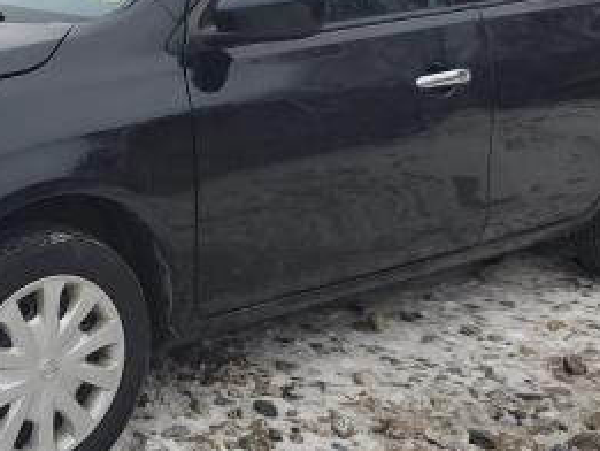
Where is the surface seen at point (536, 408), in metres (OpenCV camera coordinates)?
(0.74, 0.57, 3.74)

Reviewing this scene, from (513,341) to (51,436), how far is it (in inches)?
76.5

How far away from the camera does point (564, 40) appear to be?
423cm

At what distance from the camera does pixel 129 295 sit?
299 centimetres

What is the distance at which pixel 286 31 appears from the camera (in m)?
3.07

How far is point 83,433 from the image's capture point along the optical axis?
9.82 feet

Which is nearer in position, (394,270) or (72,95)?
(72,95)

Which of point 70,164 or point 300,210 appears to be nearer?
point 70,164

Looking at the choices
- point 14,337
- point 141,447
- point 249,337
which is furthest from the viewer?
point 249,337

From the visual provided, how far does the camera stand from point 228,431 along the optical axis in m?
3.41

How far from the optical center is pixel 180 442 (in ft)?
10.9

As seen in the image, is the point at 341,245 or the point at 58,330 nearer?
the point at 58,330

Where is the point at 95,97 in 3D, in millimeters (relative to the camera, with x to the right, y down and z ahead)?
(-530, -332, 2883)

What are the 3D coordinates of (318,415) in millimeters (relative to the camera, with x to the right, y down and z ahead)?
(51, 585, 3559)

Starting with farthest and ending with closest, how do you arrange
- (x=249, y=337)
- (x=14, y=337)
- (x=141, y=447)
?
(x=249, y=337) → (x=141, y=447) → (x=14, y=337)

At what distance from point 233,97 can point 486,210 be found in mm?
1238

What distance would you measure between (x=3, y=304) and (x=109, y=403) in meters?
0.48

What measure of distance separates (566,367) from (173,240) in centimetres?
162

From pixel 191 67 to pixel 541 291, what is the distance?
2.21 meters

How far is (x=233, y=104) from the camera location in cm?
319

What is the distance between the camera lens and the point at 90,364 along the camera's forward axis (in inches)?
117

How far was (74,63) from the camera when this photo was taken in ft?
9.49

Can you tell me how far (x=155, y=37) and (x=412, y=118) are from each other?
100 centimetres
